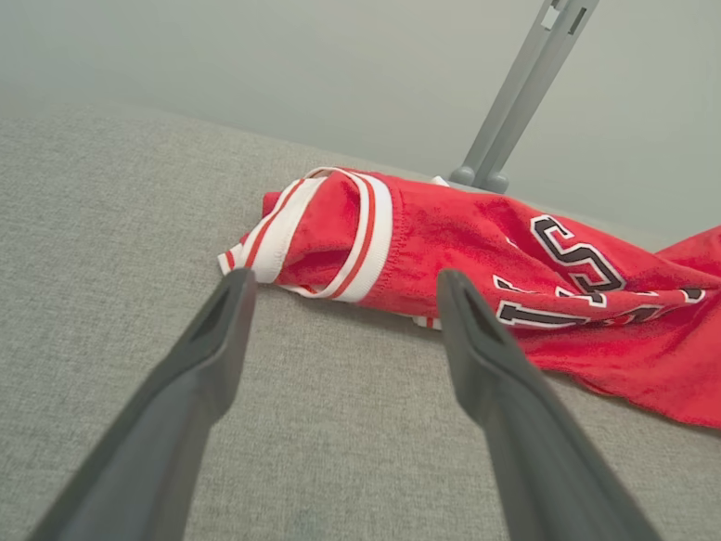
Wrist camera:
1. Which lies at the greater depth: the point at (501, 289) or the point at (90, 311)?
point at (501, 289)
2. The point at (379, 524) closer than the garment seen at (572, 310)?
Yep
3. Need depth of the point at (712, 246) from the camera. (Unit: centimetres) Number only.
26.4
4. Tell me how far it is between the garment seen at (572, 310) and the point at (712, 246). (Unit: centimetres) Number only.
9.9
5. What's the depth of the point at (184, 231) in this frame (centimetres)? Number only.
25.1
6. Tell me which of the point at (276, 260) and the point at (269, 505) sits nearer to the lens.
point at (269, 505)
